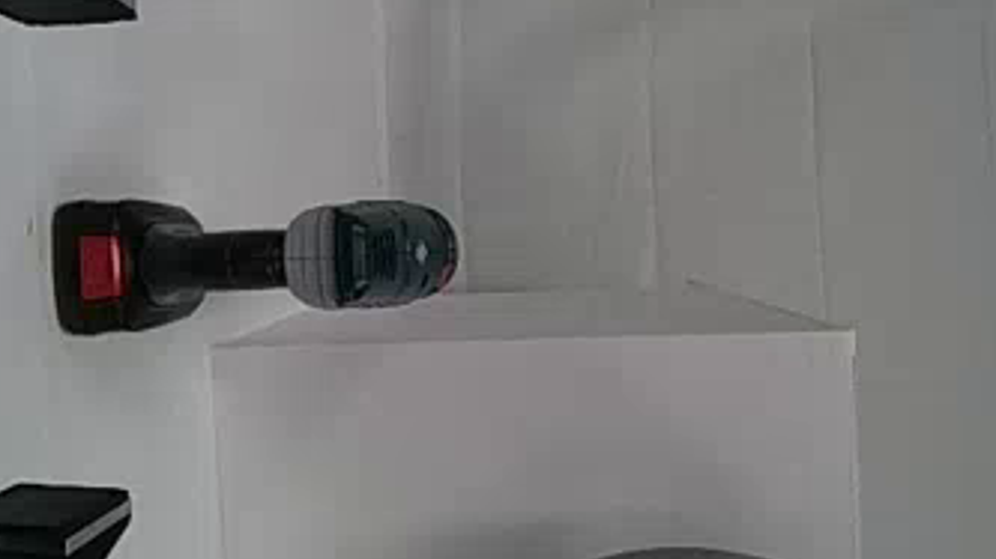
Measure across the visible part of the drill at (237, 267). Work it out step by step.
Actual size ≈ 18.6 cm
Edge pixels: (55, 267), (456, 267)
Size in pixels = 456 - 55 = 401 px
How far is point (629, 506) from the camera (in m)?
0.402
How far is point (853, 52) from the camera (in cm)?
91.8
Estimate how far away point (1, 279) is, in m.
0.263
